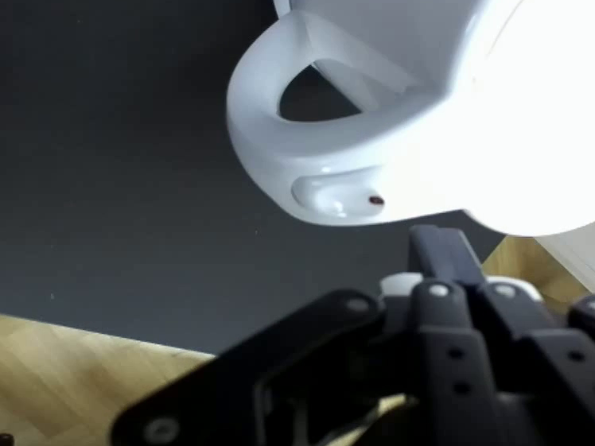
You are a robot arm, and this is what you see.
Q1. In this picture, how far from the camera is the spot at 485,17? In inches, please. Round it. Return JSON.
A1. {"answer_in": 6}

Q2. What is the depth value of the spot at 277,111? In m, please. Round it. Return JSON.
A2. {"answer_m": 0.24}

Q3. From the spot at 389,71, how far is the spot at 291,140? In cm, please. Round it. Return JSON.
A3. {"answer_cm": 5}

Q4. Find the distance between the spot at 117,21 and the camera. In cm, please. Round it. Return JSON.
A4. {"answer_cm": 30}

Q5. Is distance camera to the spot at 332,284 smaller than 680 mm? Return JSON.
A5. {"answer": true}

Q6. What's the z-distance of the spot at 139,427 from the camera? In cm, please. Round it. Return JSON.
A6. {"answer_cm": 9}

